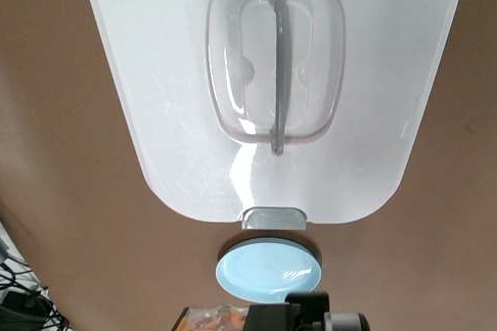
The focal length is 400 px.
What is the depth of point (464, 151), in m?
0.53
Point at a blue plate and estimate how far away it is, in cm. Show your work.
Pixel: (264, 269)
Edge pixels: (216, 270), (320, 270)
Size in the image = 320 − 216 = 104 px
Real size ≈ 18.3 cm
Depth = focal length × real size ÷ size in the image = 400 × 18.3 ÷ 104 = 70.4 cm
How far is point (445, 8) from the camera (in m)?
0.26
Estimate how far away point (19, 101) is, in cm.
45.9
